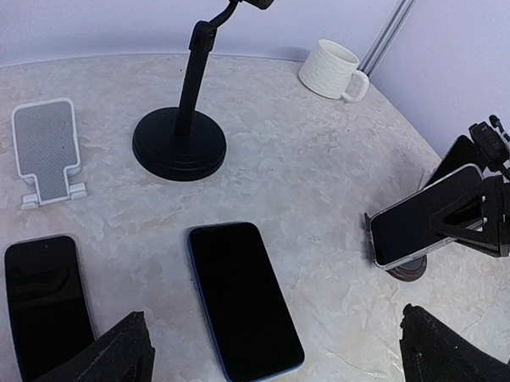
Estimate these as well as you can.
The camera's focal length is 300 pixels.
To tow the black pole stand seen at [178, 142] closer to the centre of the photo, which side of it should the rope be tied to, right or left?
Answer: right
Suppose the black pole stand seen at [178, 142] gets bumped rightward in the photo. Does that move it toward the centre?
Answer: yes
